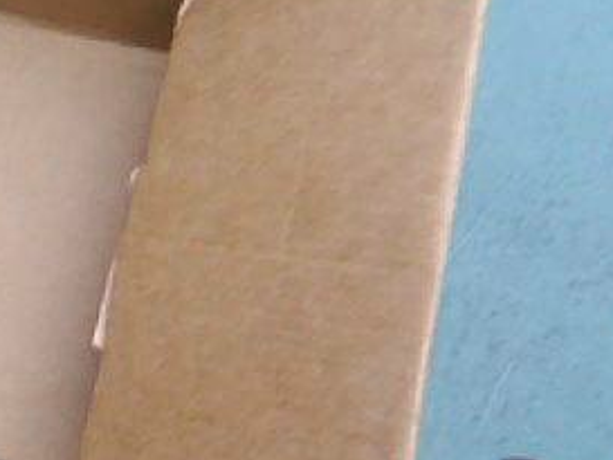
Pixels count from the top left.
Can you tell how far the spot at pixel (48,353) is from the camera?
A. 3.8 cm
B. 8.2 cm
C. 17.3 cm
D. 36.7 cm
D

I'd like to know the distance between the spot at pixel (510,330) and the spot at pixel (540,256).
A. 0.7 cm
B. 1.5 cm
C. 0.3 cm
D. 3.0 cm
D

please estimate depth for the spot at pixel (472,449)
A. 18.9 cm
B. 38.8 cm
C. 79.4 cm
B

